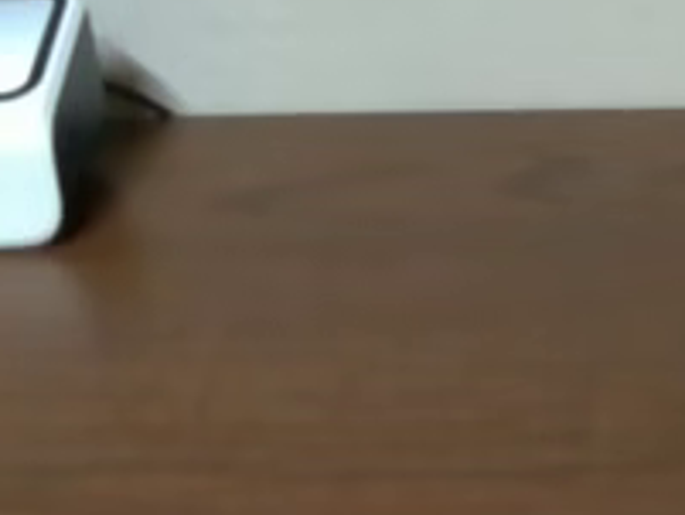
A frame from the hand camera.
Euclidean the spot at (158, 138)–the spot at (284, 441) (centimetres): 27.5
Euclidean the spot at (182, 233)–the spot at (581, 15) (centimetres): 23.1
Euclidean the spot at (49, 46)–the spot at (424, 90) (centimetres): 19.1
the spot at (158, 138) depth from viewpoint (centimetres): 60.7
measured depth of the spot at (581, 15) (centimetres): 56.3
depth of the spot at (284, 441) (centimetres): 37.4
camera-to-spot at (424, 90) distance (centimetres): 59.8
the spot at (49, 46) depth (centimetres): 51.7
